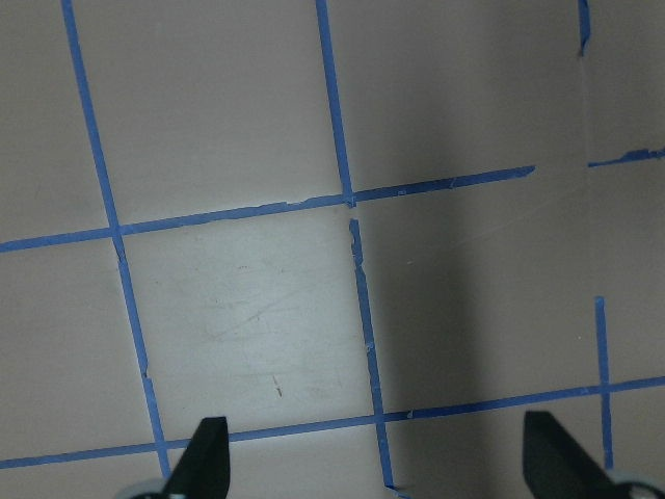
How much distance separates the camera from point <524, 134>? 47 cm
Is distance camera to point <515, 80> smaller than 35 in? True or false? true
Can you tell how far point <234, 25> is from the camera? 46 cm
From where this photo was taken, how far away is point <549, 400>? 51 cm
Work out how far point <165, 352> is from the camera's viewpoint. 51 cm
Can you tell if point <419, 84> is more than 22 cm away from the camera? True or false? true
